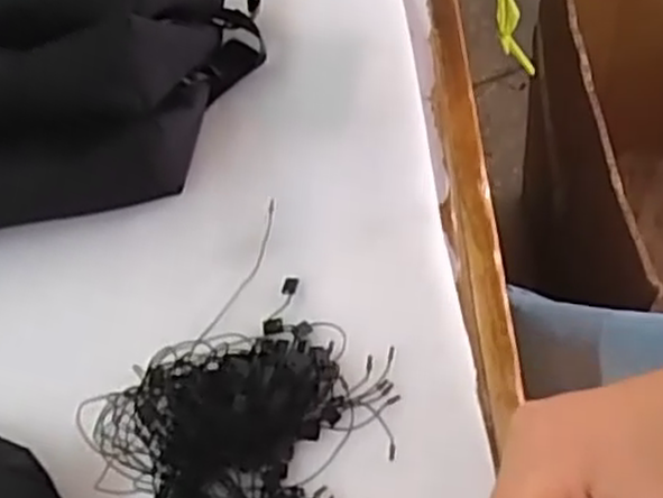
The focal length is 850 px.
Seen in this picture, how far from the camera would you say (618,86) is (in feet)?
3.53

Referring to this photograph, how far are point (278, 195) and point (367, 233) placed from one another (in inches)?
2.18

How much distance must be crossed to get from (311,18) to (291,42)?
21 mm

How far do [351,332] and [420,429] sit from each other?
6.0cm

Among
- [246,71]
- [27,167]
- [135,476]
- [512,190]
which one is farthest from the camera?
[512,190]

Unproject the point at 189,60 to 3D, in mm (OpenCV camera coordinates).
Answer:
(-78, -105, 473)

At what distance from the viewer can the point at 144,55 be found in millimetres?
459

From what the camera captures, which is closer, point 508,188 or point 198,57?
point 198,57

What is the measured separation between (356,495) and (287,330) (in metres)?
0.09

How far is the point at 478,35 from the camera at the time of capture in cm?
143.2

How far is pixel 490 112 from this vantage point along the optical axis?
139.2 cm

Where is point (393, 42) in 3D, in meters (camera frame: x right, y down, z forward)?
(0.039, -0.129, 0.521)

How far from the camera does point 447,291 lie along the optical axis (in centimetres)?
43.8

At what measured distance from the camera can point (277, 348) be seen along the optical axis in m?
0.43

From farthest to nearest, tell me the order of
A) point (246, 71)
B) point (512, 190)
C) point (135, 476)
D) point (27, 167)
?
point (512, 190), point (246, 71), point (27, 167), point (135, 476)

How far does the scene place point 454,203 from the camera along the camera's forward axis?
47.2cm

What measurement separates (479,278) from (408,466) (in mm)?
104

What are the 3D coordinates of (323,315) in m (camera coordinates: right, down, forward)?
(-0.003, 0.033, 0.441)

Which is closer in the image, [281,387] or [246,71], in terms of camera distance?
[281,387]

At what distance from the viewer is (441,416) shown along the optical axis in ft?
1.33

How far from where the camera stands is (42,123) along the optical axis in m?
0.47

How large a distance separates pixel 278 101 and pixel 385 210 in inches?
3.82
